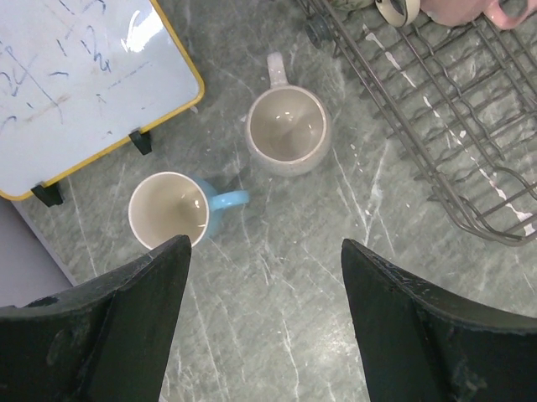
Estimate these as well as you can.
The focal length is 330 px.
gripper left of the cream-white mug seen at (288, 121)?
yes
In the wrist camera image, does the cream-white mug seen at (288, 121) need to be moved right or left to be at the light blue mug seen at (172, 204)?
left
Should the gripper move to the right or to the left in order to pull away from the dish rack seen at (456, 94)?
left
